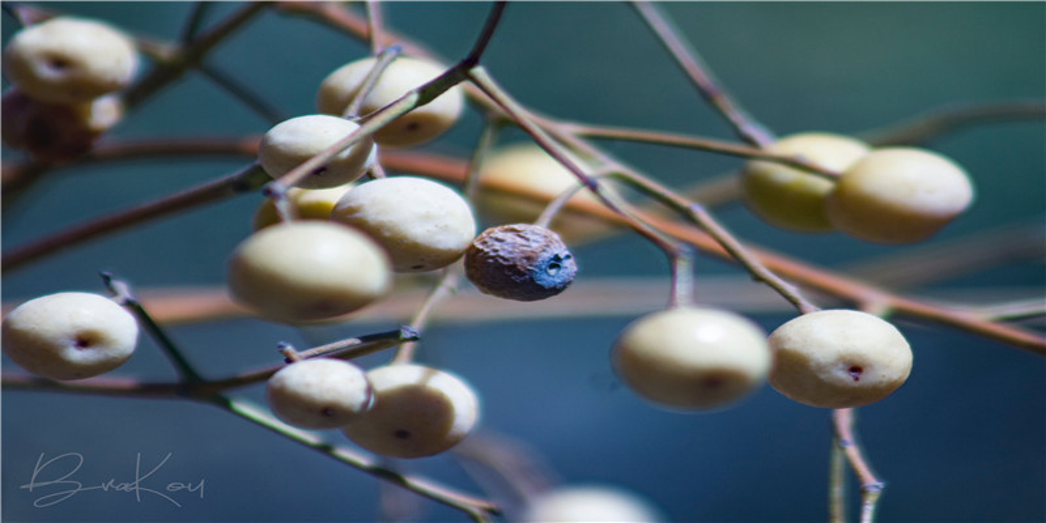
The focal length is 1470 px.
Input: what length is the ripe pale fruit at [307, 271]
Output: 1.4 cm
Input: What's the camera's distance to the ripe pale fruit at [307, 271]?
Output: 12.4 cm
